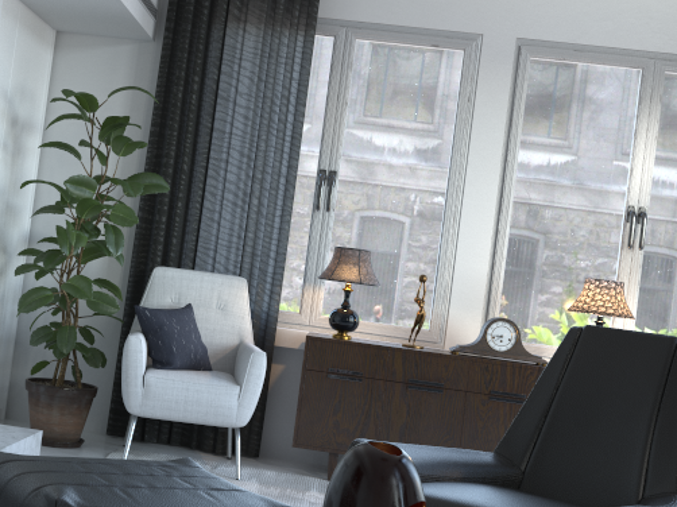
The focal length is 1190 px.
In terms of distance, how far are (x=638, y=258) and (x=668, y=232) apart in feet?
0.60

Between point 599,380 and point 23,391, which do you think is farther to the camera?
point 23,391

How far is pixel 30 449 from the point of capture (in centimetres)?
429

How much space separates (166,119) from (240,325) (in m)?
1.04

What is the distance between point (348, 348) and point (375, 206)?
0.83 m

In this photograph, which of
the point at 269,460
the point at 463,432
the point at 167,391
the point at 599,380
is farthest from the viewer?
the point at 269,460

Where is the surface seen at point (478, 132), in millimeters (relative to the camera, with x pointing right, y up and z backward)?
(643, 562, -5643)

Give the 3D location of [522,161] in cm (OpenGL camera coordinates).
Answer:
(85, 43, -566)

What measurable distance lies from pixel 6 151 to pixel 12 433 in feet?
4.69

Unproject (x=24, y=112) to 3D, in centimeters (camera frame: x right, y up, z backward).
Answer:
(-143, 64, -534)

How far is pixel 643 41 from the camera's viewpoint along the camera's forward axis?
18.5 ft

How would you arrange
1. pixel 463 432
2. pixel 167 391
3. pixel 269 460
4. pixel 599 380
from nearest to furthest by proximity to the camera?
pixel 599 380
pixel 167 391
pixel 463 432
pixel 269 460

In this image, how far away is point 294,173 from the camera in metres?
5.51

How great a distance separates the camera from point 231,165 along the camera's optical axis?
5.51 m

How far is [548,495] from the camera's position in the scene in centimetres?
334

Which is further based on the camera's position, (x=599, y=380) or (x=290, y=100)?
(x=290, y=100)

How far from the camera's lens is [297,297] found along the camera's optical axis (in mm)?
5653

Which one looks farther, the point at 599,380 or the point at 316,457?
the point at 316,457

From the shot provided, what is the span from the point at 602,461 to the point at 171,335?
2221 millimetres

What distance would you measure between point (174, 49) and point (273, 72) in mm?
490

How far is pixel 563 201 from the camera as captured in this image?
18.5ft

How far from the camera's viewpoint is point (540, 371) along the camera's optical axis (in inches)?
201

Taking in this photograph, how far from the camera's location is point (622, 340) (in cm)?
343
